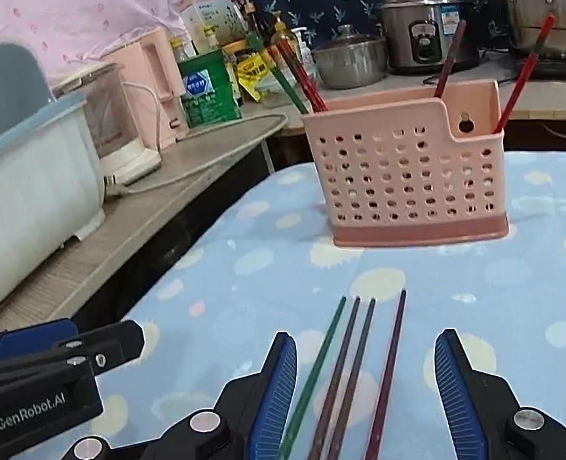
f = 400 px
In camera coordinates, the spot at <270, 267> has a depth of forty-four centimetres.
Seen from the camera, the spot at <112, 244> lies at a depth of forty-seven centimetres.
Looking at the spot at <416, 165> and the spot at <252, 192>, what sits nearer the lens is the spot at <416, 165>.
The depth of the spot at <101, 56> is seventy-four centimetres.
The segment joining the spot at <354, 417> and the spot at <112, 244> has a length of thirty-six centimetres.
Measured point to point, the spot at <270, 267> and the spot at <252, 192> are twenty-two centimetres apart.
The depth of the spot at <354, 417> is twenty-five centimetres.
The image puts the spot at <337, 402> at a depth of twenty-six centimetres.
